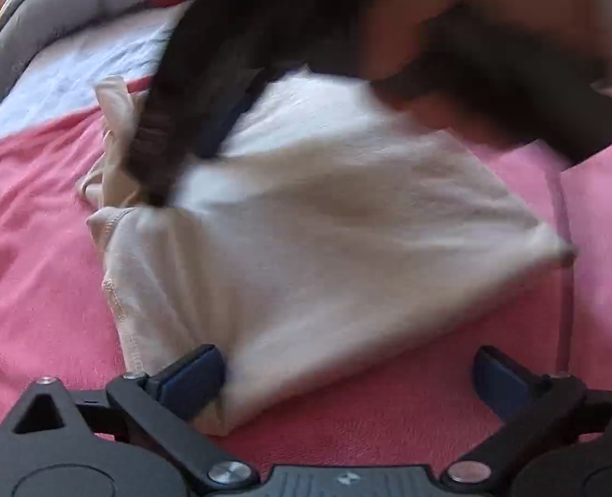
Could you estimate how far the spot at 581,392 is from the camera (cm)? Answer: 7.4
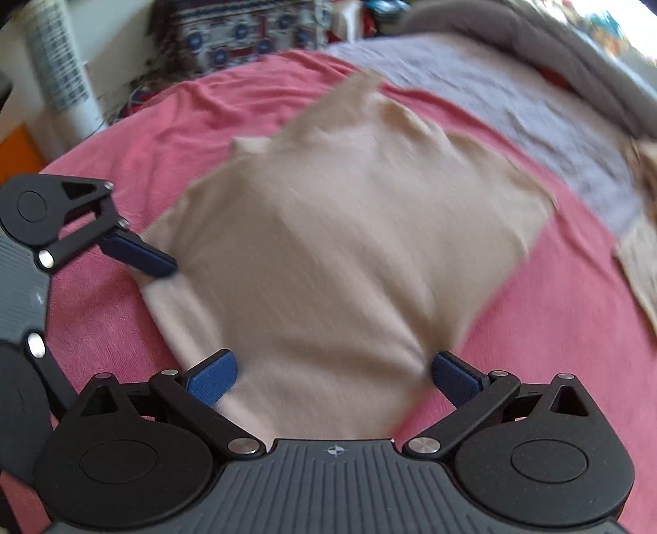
Could you estimate how far the spot at 556,84 is from the camera (cm)? Answer: 44.9
